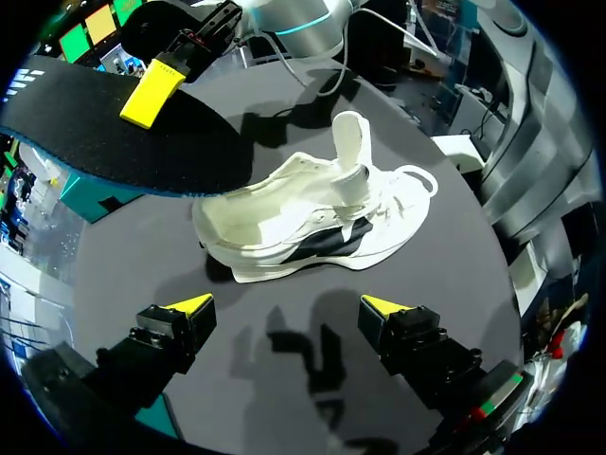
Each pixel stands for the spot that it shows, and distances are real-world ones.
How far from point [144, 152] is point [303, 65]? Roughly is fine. Approx. 79 cm.
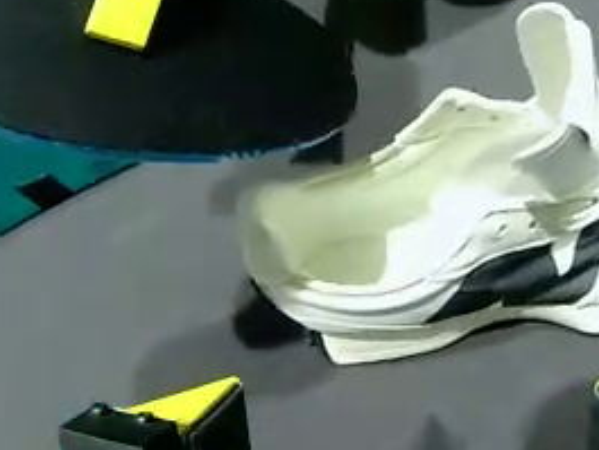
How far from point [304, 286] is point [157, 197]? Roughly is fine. Approx. 26 cm.
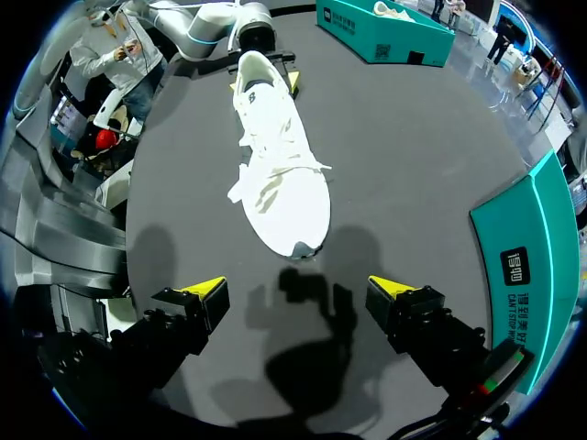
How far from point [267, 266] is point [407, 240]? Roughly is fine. Approx. 19 cm.
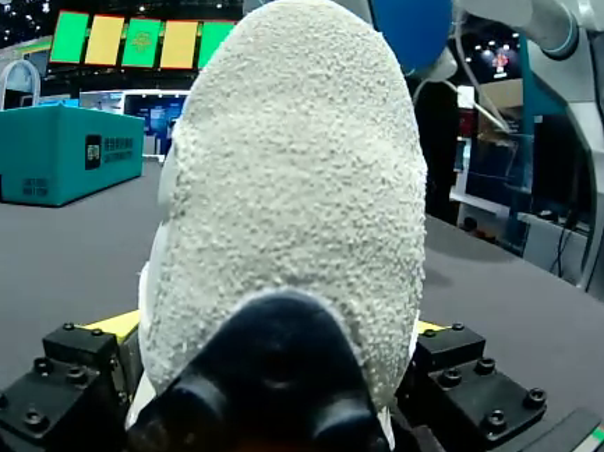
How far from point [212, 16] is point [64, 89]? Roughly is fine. Approx. 367 cm.
